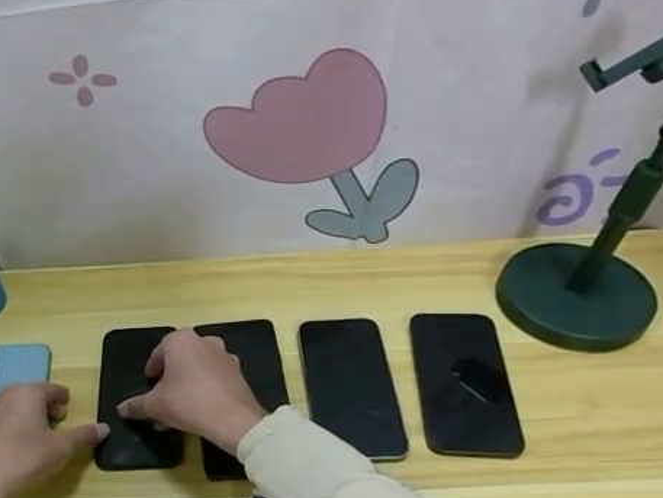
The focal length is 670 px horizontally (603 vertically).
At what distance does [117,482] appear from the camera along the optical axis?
19.14 inches

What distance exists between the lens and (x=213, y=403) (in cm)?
42.6

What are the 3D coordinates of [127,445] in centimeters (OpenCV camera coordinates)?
(-16.1, 17.6, 51.2)

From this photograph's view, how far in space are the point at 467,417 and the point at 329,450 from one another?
0.694 meters

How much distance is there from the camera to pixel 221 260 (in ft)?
2.213

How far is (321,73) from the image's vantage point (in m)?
0.548

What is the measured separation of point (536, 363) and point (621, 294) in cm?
10.2

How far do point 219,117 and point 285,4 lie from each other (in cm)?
10.8

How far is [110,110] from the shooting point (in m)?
0.533

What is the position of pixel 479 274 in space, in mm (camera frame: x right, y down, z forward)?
(136, 28, 685)

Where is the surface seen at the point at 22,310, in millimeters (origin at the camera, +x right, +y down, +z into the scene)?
(-292, 64, 597)

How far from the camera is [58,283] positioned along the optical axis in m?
0.633

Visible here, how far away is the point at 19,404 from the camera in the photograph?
430 mm

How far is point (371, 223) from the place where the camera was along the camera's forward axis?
68.6 centimetres

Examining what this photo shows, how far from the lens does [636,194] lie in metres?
0.561

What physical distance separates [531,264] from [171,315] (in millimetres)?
338

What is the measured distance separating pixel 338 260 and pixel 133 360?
23.4 centimetres
